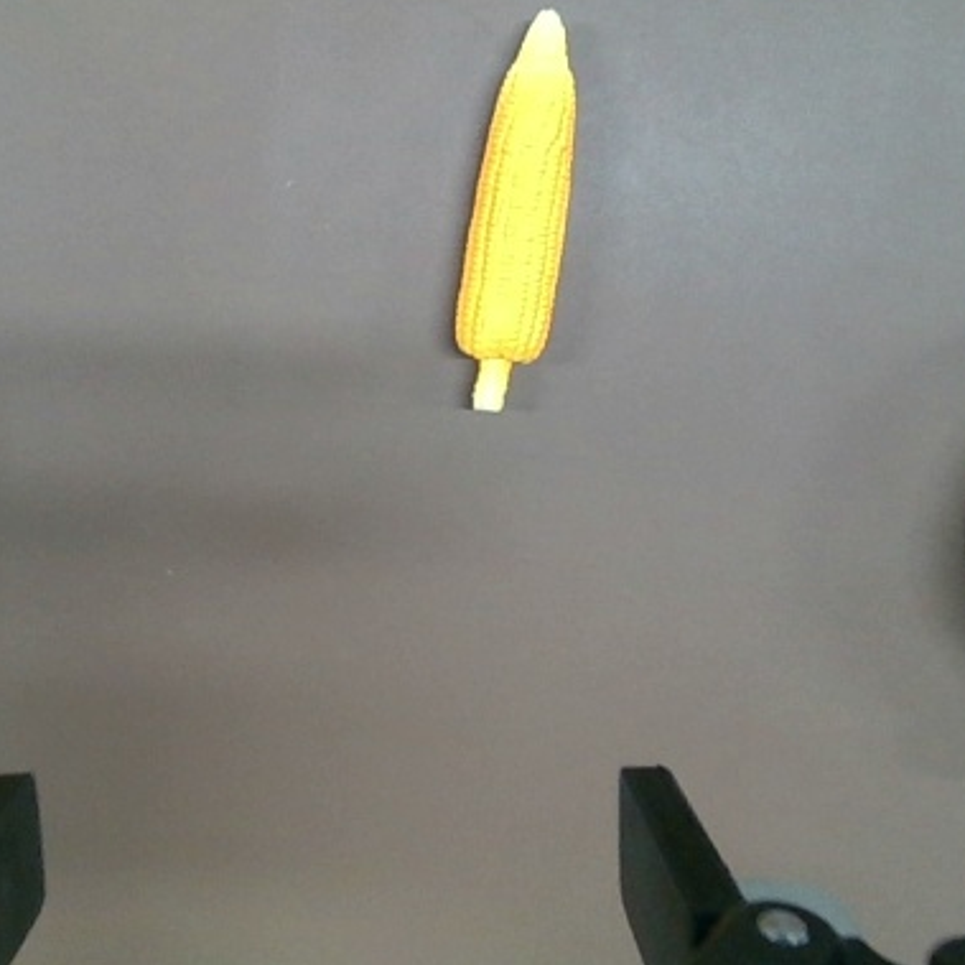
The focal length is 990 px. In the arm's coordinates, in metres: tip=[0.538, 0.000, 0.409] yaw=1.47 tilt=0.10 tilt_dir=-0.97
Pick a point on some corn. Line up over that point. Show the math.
Corn: pixel (520, 215)
Going straight down, the gripper lands at: (425, 400)
Gap right in the image ≈ 0.050 m
Gap up in the image ≈ 0.103 m
Image right, in the arm's axes = (cos(yaw), sin(yaw)) = (cos(1.47), sin(1.47)) = (0.101, 0.995)
Image up, in the arm's axes = (-sin(yaw), cos(yaw)) = (-0.995, 0.101)
Move = gap right × image right + gap up × image up = 0.050 × (0.101, 0.995) + 0.103 × (-0.995, 0.101) = (-0.097, 0.060) m
Target = tip + move = (0.538, 0.000) + (-0.097, 0.060) = (0.441, 0.060) m
Length of the move = √((-0.097)² + 0.060²) = 0.114 m
Lined up already (within 0.02 m)? 0.114 ≥ 0.02, so no
